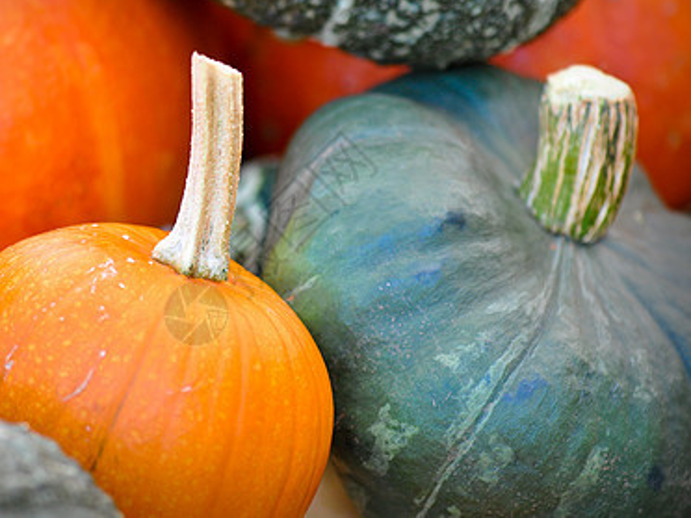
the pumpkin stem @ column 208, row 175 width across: 0.013 m
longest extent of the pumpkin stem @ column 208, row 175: 0.056 m
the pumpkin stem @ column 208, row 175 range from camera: 0.335 m
